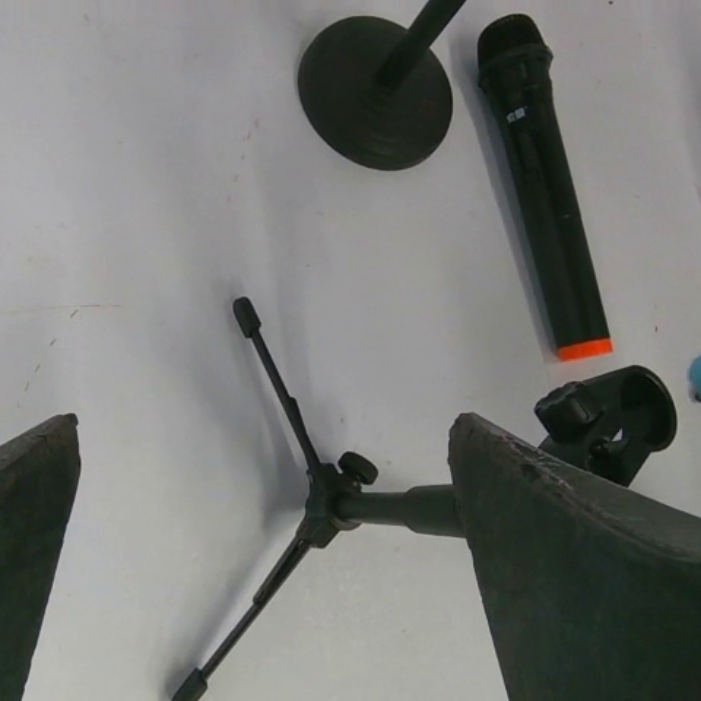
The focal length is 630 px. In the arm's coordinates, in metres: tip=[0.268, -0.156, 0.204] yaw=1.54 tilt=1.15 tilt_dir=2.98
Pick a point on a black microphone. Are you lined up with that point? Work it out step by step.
Black microphone: at (513, 51)
Spot straight below the gripper: (160, 479)
Offset right in the image ≈ 0.218 m
Offset up in the image ≈ 0.284 m
Image right, in the arm's axes = (cos(yaw), sin(yaw)) = (cos(1.54), sin(1.54)) = (0.031, 1.000)
Image up, in the arm's axes = (-sin(yaw), cos(yaw)) = (-1.000, 0.031)
Move = offset right * image right + offset up * image up = 0.218 * (0.031, 1.000) + 0.284 * (-1.000, 0.031) = (-0.277, 0.227) m
Target = tip + move = (0.268, -0.156) + (-0.277, 0.227) = (-0.009, 0.071) m
Distance to move = sqrt((-0.277)^2 + 0.227^2) = 0.358 m
Lined up (within 0.02 m)? 0.358 >= 0.02, so no
